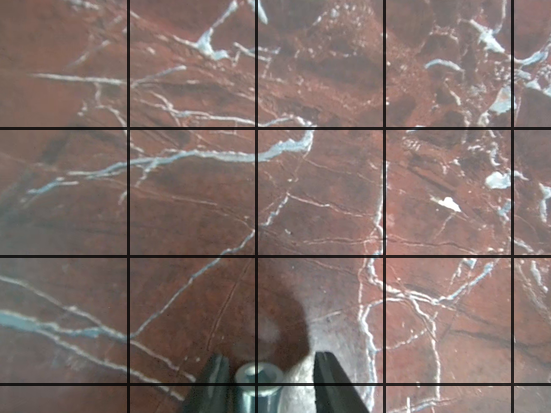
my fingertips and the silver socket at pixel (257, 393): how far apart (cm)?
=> 1.0 cm
